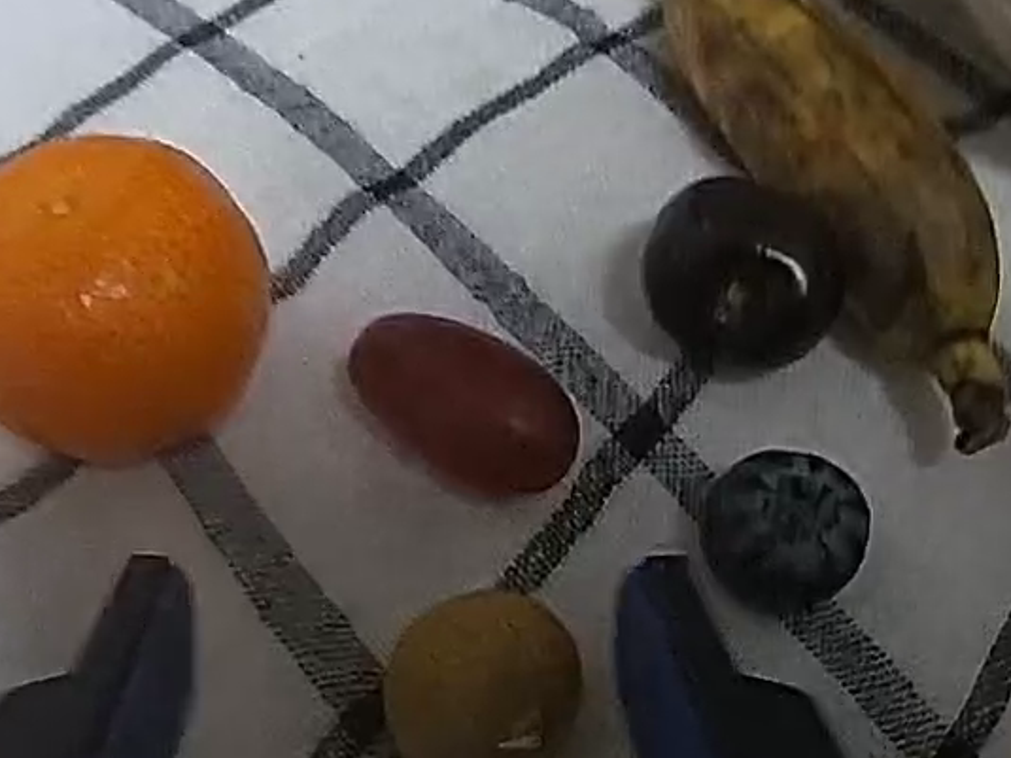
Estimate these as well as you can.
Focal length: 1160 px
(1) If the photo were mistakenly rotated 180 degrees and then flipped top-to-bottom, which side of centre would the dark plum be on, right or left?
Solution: Left
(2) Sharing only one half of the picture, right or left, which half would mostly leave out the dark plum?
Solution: Left
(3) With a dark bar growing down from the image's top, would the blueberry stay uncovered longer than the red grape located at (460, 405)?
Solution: Yes
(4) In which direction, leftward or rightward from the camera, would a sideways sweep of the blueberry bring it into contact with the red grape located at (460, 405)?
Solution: Leftward
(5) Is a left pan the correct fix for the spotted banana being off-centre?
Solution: No
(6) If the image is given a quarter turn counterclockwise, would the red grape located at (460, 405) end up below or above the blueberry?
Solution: Below
